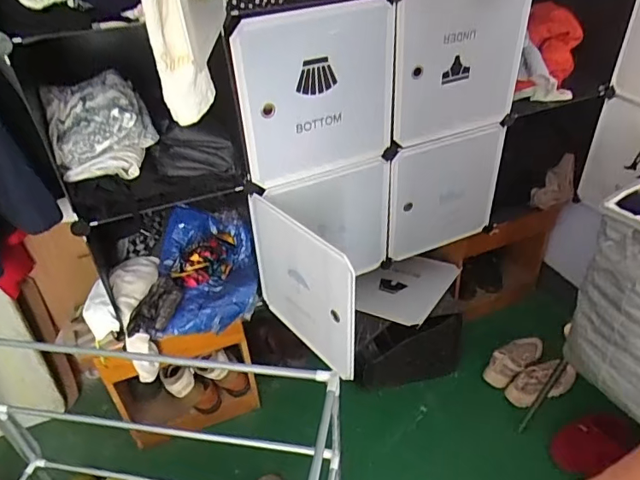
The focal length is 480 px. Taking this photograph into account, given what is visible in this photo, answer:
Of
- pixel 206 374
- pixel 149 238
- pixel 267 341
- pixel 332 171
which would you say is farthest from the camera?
pixel 267 341

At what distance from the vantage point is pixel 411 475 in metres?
1.50

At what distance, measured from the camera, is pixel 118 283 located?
1.23 metres

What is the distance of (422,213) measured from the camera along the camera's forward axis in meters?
1.39

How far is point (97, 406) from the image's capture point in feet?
5.88

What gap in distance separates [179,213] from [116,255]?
8.38 inches

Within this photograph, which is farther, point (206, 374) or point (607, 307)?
point (206, 374)

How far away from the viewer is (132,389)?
1.45 metres

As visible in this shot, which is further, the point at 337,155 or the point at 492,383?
the point at 492,383

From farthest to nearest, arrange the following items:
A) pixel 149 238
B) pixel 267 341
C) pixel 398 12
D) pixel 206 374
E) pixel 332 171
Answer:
1. pixel 267 341
2. pixel 206 374
3. pixel 149 238
4. pixel 332 171
5. pixel 398 12

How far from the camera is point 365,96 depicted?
44.13 inches

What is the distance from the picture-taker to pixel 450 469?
1.51 m

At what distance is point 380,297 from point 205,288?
0.63 metres

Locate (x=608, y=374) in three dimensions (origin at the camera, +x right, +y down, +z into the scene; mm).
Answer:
(647, 301, 1076)

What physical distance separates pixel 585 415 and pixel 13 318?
1.87 m

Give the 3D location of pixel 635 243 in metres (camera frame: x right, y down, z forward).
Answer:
(0.646, 0.008, 0.984)

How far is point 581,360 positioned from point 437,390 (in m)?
0.59

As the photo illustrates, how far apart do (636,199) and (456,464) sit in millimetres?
975

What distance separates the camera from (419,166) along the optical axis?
128.7 cm

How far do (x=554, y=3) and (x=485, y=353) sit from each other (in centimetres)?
144.3

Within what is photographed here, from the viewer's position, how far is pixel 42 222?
51.53 inches

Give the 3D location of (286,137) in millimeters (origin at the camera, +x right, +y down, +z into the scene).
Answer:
(-74, -230, 1073)
